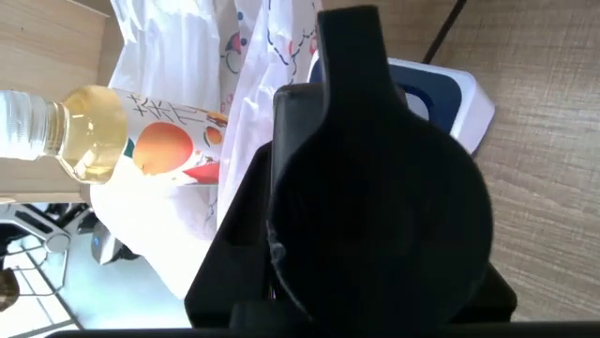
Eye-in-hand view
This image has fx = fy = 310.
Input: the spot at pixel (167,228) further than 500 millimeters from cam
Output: nope
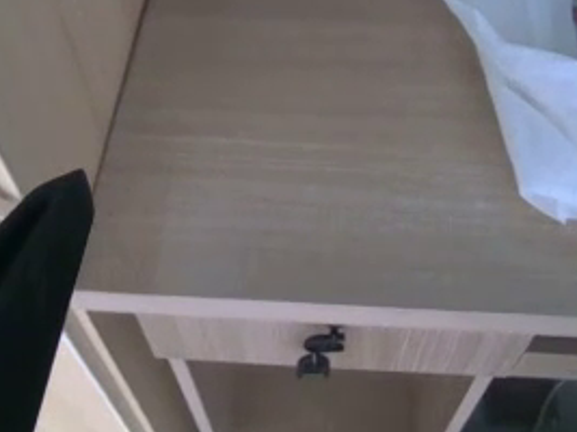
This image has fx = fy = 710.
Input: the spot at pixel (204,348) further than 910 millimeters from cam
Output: nope
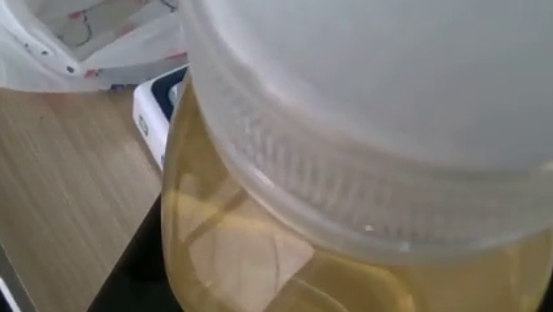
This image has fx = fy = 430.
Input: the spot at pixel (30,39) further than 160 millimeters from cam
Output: yep
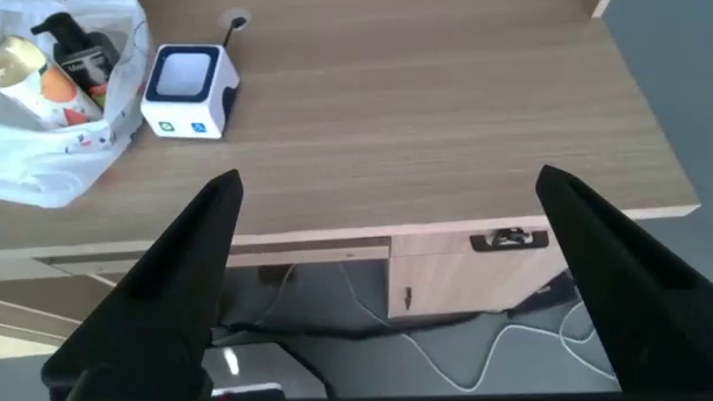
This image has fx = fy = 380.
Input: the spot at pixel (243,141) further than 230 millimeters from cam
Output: yep
